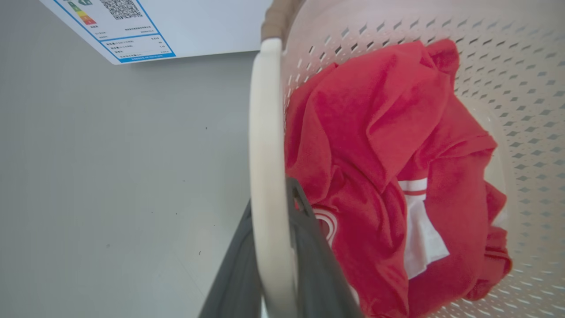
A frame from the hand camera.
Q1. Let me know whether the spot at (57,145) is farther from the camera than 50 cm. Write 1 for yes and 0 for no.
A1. 0

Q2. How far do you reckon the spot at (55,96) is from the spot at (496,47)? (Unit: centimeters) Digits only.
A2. 42.9

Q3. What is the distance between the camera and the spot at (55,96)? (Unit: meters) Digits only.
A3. 0.224

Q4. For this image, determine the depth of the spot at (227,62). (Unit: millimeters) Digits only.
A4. 238

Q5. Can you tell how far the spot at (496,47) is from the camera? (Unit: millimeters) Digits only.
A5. 170

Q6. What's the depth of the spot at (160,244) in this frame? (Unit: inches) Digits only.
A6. 8.5

